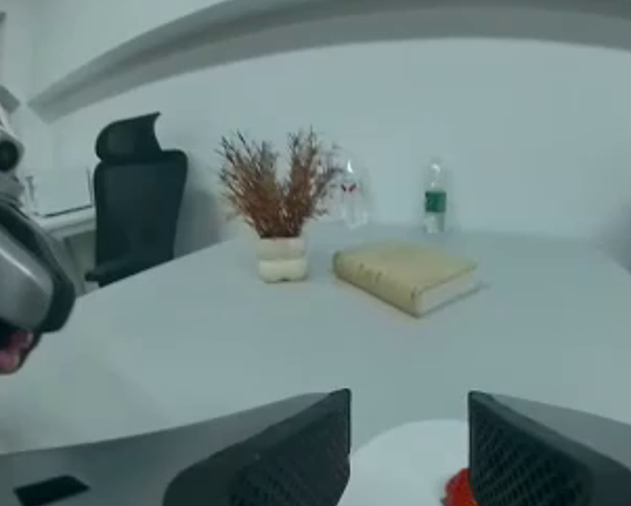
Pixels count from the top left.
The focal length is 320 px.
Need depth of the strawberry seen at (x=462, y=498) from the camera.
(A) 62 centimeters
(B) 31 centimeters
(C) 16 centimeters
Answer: C
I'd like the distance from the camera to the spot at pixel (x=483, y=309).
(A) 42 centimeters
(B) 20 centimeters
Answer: A
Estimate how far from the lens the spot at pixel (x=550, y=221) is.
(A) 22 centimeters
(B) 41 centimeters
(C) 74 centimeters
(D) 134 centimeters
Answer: C
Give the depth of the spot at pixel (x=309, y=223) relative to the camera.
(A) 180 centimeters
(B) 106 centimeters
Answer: B
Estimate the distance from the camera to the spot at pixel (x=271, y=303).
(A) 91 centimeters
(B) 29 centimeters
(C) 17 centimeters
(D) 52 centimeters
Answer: D
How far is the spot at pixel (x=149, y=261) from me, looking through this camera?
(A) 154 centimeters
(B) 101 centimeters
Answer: B
